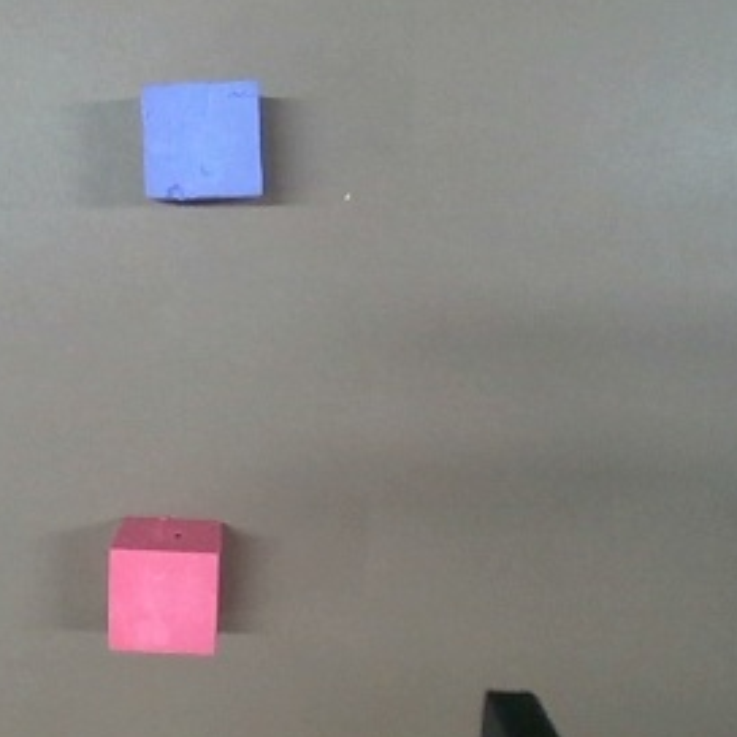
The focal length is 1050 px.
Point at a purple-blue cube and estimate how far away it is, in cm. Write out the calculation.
Location: (204, 125)
Edges: (143, 144), (260, 139)
Size in the image = √((260 − 143)² + (144 − 139)²) = 117 px
Actual size ≈ 6.1 cm
Distance from the camera = focal length × actual size / size in the image = 1050 × 6.1 / 117 = 54.7 cm
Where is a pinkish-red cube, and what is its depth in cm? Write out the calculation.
Location: (161, 556)
Edges: (162, 650), (167, 517)
Size in the image = √((167 − 162)² + (650 − 517)²) = 133 px
Actual size ≈ 7.7 cm
Distance from the camera = focal length × actual size / size in the image = 1050 × 7.7 / 133 = 60.8 cm
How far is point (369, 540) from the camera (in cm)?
63.6
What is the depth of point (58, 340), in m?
0.621
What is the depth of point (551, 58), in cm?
59.7
